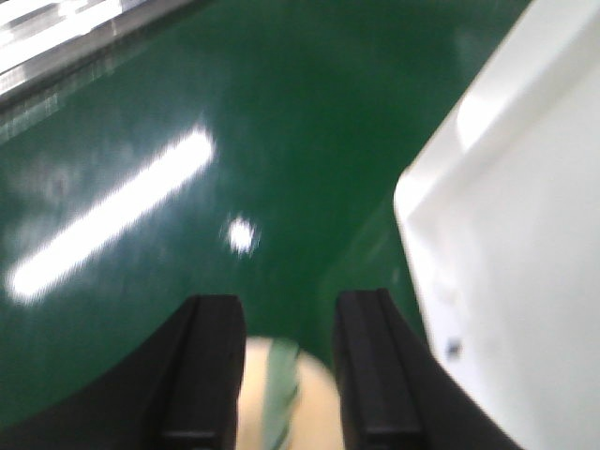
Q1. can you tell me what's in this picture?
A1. a blurry view of two black gripper fingers over a round, pale object with a green stripe, on a shiny dark green surface with a white tray-like object at the right.

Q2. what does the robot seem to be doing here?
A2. it looks like it's reaching down to grab a round pale object with a green stripe.

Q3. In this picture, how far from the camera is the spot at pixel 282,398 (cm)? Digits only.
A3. 21.2

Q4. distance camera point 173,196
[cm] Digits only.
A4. 27.7

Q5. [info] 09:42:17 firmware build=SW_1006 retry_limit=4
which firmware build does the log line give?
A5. the firmware build is SW_1006.

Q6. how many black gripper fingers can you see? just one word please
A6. two

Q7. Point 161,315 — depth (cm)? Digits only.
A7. 24.5

